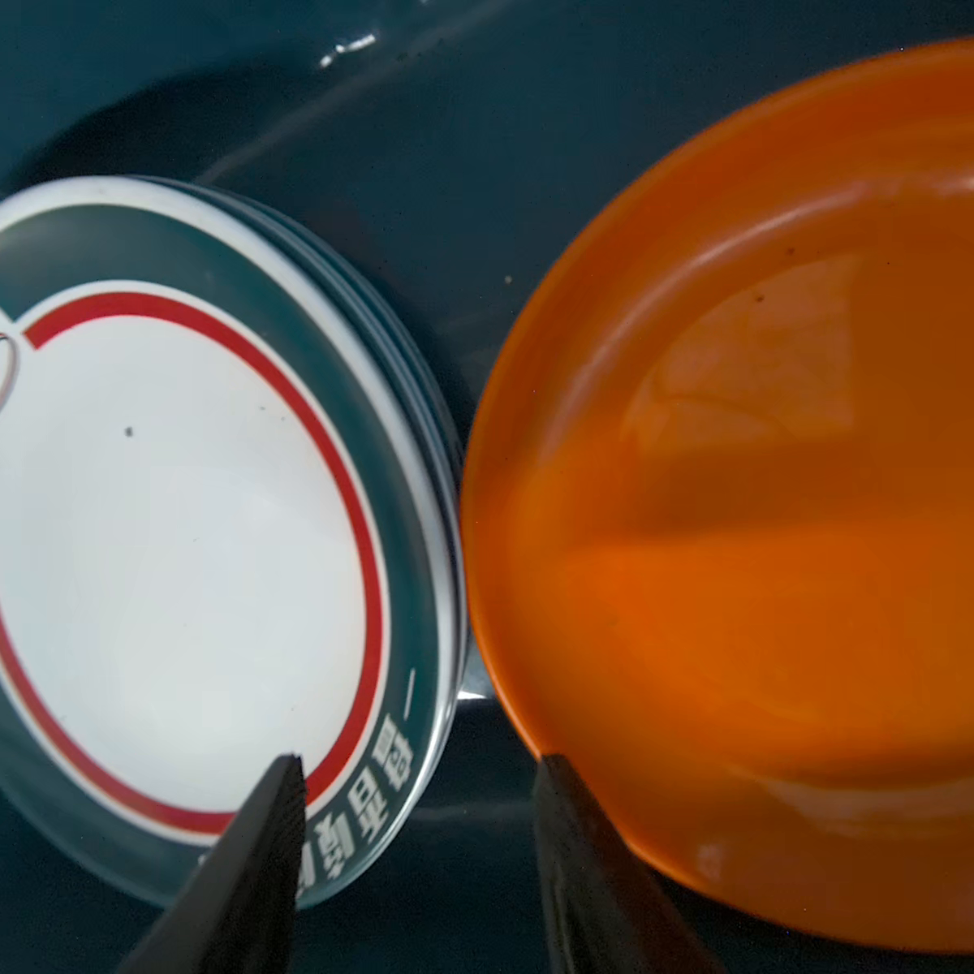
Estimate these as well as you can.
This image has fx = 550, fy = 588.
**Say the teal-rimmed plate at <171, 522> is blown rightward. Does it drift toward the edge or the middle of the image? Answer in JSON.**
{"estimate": "the middle"}

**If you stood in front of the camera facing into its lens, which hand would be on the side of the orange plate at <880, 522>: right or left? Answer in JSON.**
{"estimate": "left"}

